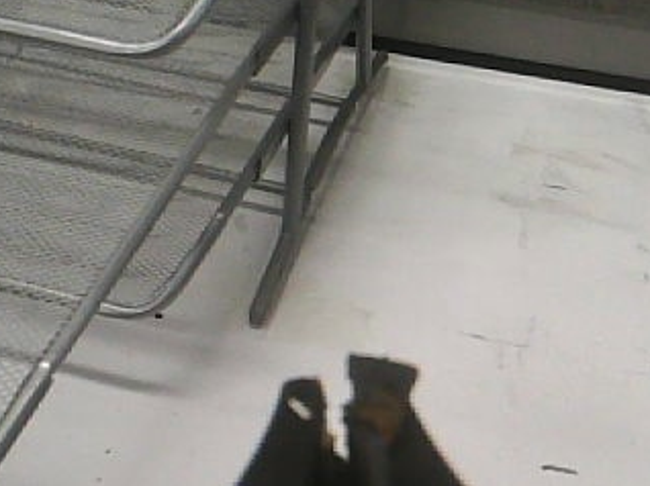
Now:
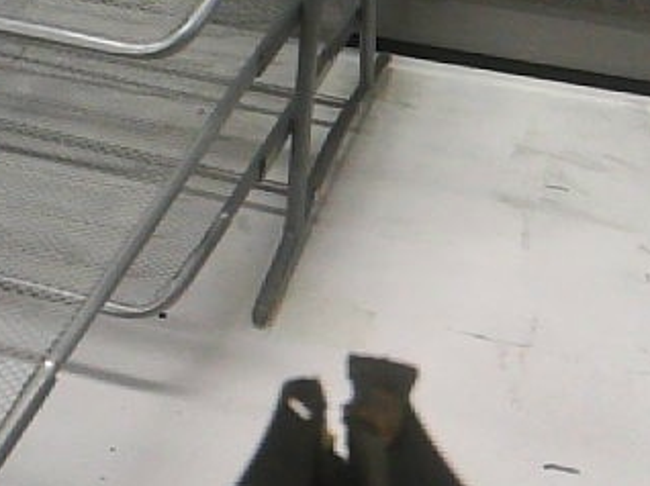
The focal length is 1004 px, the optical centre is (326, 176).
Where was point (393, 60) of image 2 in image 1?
[391, 59]
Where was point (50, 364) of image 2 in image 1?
[46, 365]
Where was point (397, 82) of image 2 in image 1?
[395, 81]
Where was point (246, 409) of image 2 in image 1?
[243, 410]
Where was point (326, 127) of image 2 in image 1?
[323, 126]
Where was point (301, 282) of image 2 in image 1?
[298, 282]
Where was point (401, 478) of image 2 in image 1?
on the gripper
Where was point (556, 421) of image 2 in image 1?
[555, 422]
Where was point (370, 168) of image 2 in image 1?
[368, 167]
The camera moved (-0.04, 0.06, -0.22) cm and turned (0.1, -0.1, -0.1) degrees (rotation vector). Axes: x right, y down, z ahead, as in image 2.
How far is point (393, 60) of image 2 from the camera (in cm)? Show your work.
Same point in image 1: (391, 59)
Lens distortion: small
Corrected for the turn = (391, 59) rotated by (-0.1, 0.1, 0.1) degrees = (393, 61)
Disparity in y = 61 - 60 = 1 px, too small to triangulate
Estimated depth: about 71.5 cm
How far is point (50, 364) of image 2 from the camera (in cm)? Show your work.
Same point in image 1: (46, 365)
Lens distortion: small
Corrected for the turn = (46, 365) rotated by (-0.1, 0.1, 0.1) degrees = (47, 366)
Disparity in x = 47 - 50 = -3 px, too small to triangulate
Estimated depth: about 31.6 cm
